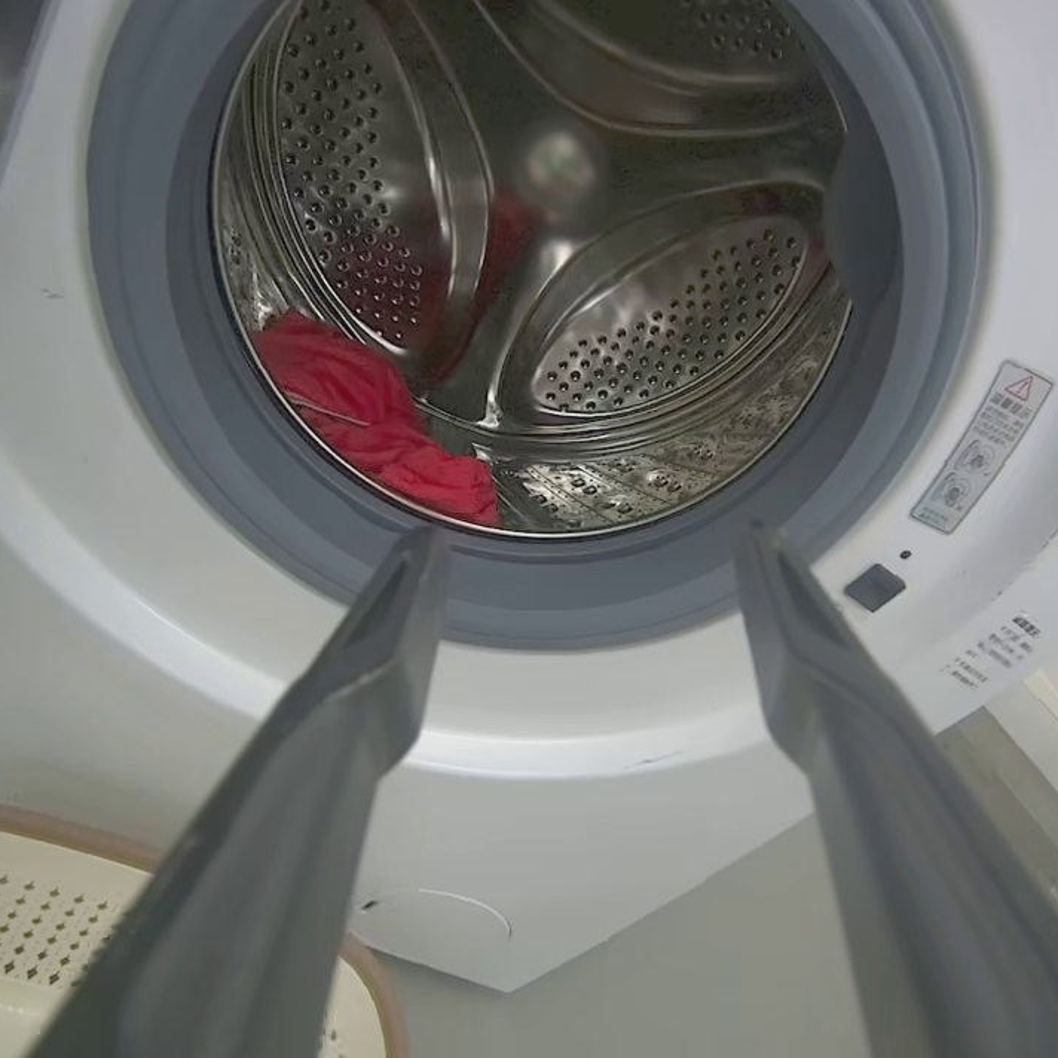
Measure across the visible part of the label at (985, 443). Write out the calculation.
Real size ≈ 8.0 cm
Endpoints: (934, 527), (1030, 371)
Size in the image = √((1030 - 934)² + (527 - 371)²) = 183 px
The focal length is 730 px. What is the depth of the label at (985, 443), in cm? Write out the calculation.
Distance from the camera = focal length · real size / size in the image = 730 · 8.0 / 183 = 31.9 cm
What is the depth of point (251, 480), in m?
0.324
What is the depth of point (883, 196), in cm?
27.6
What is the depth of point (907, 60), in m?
0.237
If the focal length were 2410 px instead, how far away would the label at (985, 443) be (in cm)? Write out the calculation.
Distance from the camera = focal length · real size / size in the image = 2410 · 8.0 / 183 = 105.4 cm
